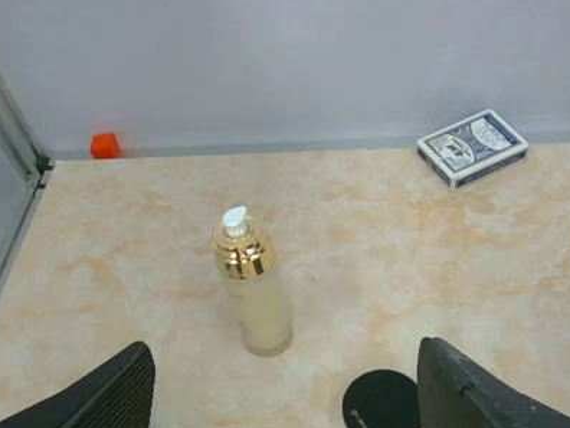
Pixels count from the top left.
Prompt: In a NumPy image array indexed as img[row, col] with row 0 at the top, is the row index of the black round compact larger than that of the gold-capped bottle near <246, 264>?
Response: yes

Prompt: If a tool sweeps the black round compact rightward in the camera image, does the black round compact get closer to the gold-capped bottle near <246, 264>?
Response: no

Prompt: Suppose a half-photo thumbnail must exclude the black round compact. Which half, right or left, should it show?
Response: left

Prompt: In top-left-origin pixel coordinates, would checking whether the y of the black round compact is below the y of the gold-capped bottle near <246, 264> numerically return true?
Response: no

